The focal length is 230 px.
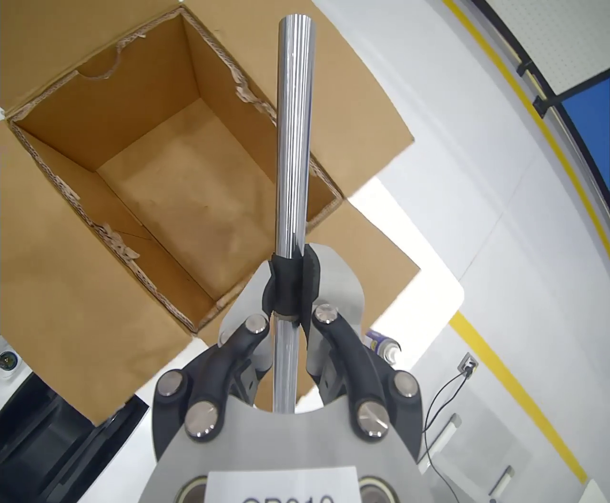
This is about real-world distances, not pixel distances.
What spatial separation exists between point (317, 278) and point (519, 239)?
2036mm

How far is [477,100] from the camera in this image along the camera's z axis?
4.696 ft

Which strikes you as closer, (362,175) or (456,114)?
(362,175)

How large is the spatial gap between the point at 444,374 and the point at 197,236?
4.813ft

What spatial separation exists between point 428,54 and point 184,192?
182.5cm

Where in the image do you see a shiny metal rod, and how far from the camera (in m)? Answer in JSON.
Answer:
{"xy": [293, 142], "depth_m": 0.104}

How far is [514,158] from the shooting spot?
149.1 centimetres

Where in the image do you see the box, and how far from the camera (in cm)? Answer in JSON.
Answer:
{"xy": [180, 190], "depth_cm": 38.6}

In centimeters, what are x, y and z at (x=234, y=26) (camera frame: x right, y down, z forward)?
(-7.4, -26.9, 25.7)

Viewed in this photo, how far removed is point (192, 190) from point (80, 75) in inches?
7.64

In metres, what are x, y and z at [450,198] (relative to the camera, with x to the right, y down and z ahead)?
(0.921, -0.316, 1.342)

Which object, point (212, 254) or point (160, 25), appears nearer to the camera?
point (160, 25)

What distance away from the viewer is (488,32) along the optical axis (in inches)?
55.37

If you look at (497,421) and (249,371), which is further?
(497,421)

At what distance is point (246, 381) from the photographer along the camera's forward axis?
0.256 ft

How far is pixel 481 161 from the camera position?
55.70 inches

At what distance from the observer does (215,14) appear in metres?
0.25

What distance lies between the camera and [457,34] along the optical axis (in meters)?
1.43

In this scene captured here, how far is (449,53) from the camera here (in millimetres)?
1395

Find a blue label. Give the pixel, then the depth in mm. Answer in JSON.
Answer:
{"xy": [378, 340], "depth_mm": 373}
